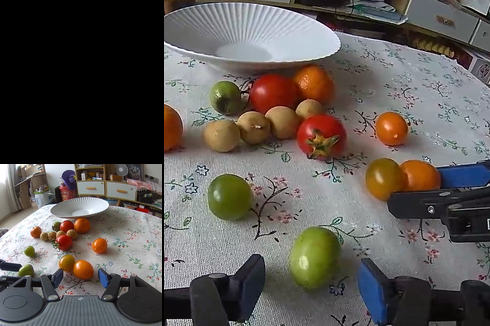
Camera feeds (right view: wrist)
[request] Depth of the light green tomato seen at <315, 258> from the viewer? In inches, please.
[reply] 5.7
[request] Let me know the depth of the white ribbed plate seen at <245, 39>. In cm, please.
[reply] 36.3
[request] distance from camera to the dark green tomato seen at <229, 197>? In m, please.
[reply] 0.167
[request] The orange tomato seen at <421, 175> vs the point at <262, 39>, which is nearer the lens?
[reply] orange tomato seen at <421, 175>
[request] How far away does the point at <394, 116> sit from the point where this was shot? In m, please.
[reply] 0.274
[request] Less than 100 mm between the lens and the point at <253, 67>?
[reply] nope
